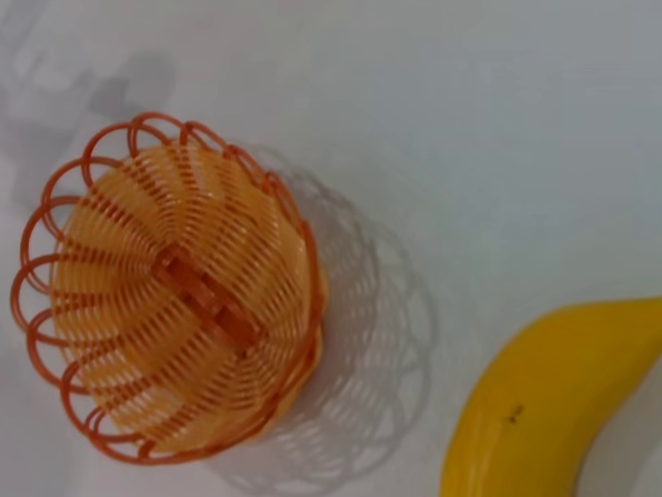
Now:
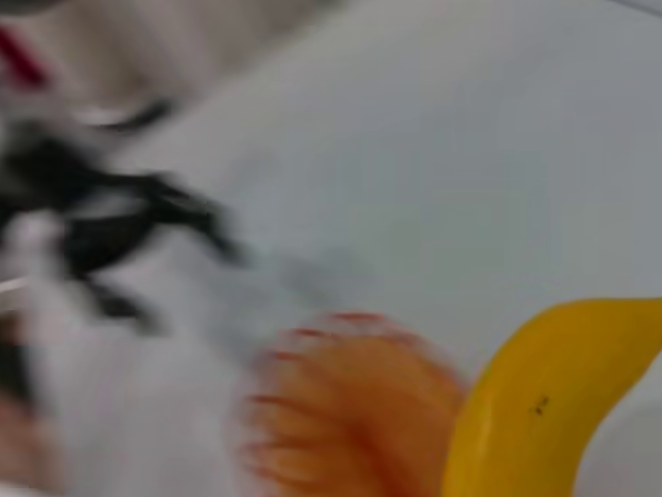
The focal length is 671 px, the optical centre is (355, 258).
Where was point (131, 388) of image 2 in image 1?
out of view
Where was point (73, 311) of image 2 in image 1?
out of view
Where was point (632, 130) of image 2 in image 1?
out of view
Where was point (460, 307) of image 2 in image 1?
[293, 83]
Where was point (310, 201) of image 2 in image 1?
[106, 17]
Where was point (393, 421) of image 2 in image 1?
[236, 235]
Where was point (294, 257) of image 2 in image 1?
[100, 87]
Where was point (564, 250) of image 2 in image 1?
out of view
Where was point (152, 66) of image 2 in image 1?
out of view
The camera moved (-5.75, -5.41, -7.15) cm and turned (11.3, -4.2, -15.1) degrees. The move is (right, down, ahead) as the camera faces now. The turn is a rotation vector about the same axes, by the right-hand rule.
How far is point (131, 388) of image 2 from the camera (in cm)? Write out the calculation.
In image 1: out of view, so can't triangulate
Depth by eye: about 49.7 cm
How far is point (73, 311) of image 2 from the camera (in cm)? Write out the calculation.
In image 1: out of view, so can't triangulate
Depth by eye: about 58.3 cm
